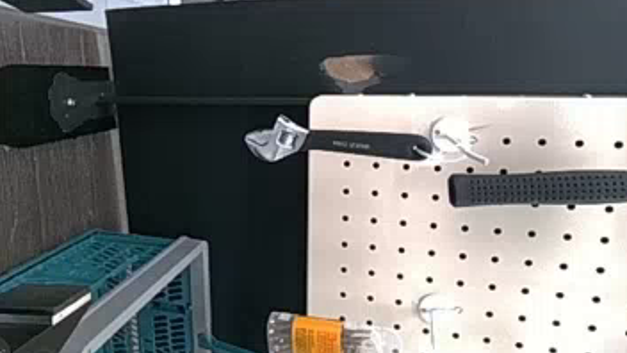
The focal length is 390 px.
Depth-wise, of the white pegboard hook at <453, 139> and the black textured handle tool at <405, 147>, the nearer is the black textured handle tool.
